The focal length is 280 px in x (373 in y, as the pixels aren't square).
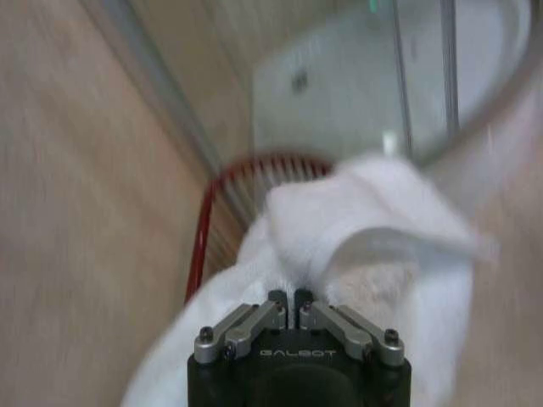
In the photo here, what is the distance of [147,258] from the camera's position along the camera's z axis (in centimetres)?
34.8

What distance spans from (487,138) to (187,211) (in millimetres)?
608

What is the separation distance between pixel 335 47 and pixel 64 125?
0.371m

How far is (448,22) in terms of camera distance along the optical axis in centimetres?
46.1

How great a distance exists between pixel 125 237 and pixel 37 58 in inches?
6.27

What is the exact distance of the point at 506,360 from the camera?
1.558 feet

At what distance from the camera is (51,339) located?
22.4 cm

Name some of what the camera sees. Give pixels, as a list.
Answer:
- towel (373, 229)

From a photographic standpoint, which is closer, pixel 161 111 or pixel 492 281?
pixel 161 111

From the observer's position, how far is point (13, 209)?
0.224 meters

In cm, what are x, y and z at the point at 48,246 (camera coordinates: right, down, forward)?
(-19.7, 2.6, 24.0)

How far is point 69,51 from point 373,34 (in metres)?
0.414

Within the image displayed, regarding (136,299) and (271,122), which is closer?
(136,299)

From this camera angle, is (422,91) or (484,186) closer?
(422,91)

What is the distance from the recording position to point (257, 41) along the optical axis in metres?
0.423

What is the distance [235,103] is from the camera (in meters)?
0.469

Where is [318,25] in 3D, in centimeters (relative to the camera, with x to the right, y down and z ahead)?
(6.6, -20.6, 41.7)

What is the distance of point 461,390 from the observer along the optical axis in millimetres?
482
